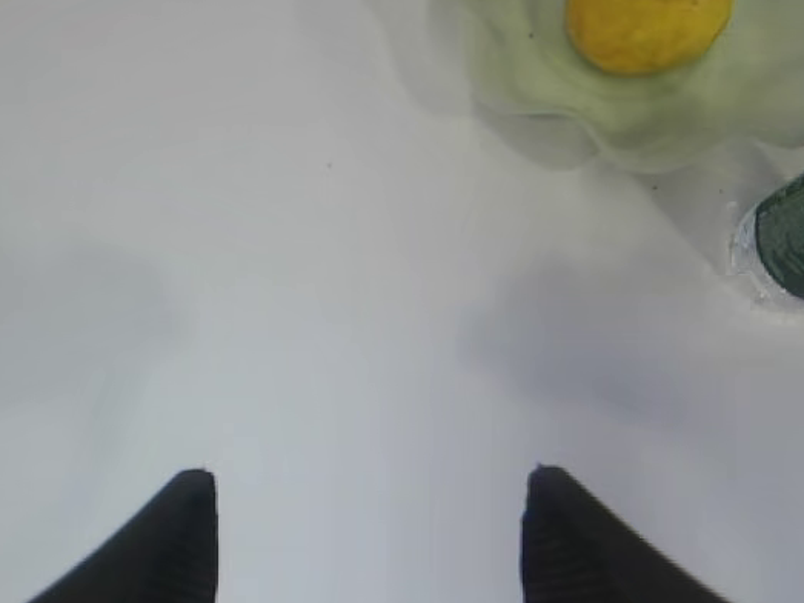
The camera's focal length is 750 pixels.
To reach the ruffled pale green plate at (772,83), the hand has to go right.
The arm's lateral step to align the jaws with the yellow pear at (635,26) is twelve centimetres right.
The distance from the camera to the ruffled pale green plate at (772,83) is thirty-seven centimetres.
